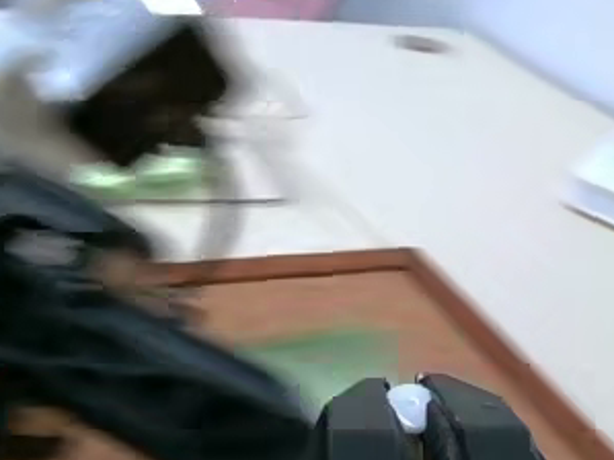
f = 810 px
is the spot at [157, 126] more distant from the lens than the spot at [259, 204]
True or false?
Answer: false
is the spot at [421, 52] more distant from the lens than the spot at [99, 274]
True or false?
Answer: true
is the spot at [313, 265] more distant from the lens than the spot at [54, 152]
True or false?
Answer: true
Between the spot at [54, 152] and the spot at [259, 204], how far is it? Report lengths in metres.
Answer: 0.300 meters
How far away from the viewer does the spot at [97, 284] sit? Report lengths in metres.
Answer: 0.164 meters
